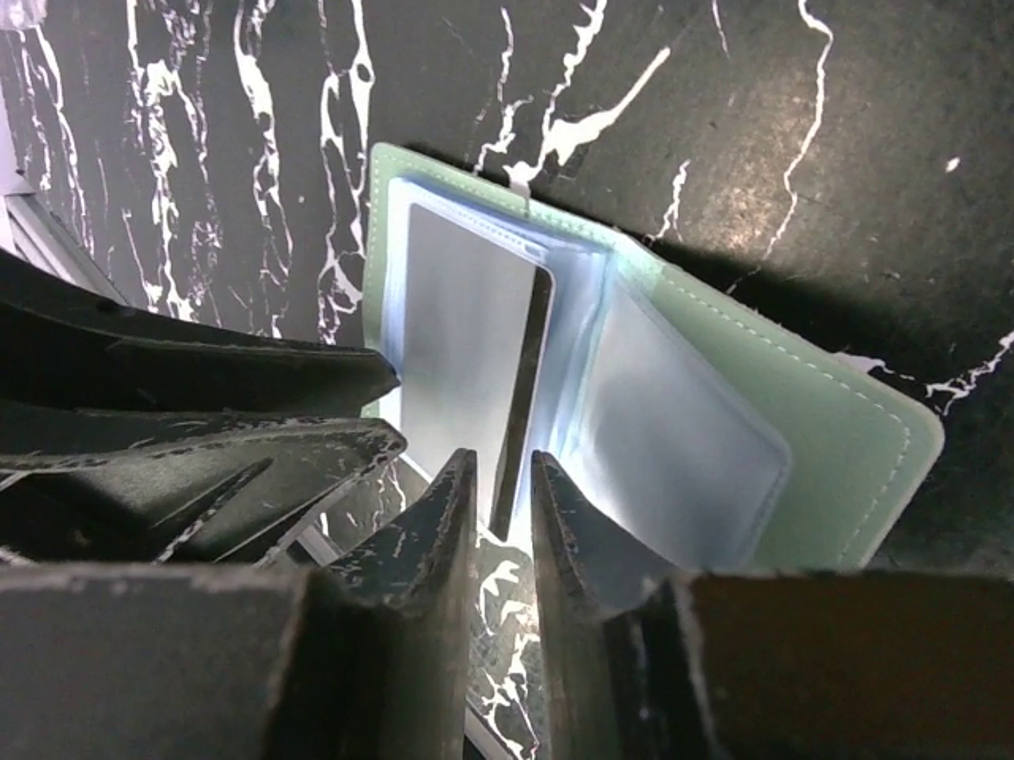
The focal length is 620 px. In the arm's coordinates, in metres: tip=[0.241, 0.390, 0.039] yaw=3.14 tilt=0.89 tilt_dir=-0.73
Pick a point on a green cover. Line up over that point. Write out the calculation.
Green cover: at (864, 442)
Spot straight below the gripper: (564, 438)
Error right in the picture ≈ 0.070 m
Error up in the picture ≈ 0.019 m
Picture right, in the arm's axes = (cos(yaw), sin(yaw)) = (cos(3.14), sin(3.14)) = (-1.000, 0.002)
Picture up, in the arm's axes = (-sin(yaw), cos(yaw)) = (-0.002, -1.000)
Move = error right * picture right + error up * picture up = 0.070 * (-1.000, 0.002) + 0.019 * (-0.002, -1.000) = (-0.070, -0.019) m
Target = tip + move = (0.241, 0.390) + (-0.070, -0.019) = (0.171, 0.371) m
Length of the move = sqrt((-0.070)^2 + (-0.019)^2) = 0.073 m
Already lined up (within 0.02 m)? 0.073 >= 0.02, so no
